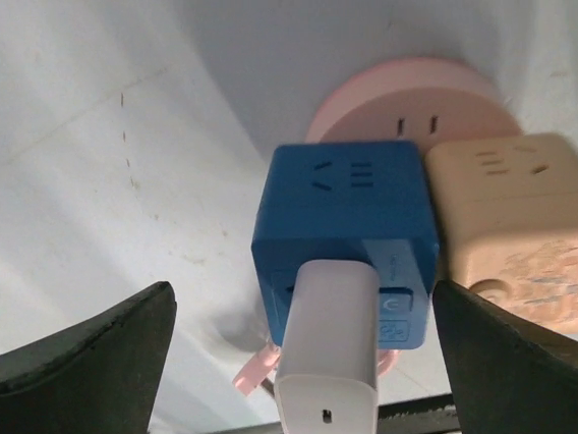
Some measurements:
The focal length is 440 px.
Pushing the beige socket cube at pixel column 540, row 228 away from the white plug at pixel column 328, row 366: right or left, camera view?
Answer:
right
If you index the photo as a matrix with rows counted from the top, does the white plug at pixel column 328, row 366 sit in an earlier row than the beige socket cube at pixel column 540, row 228?
Answer:
no
If the gripper is at the image centre, which way, left or right, must it move in the image to reach the beige socket cube at pixel column 540, row 228?
Answer:
right
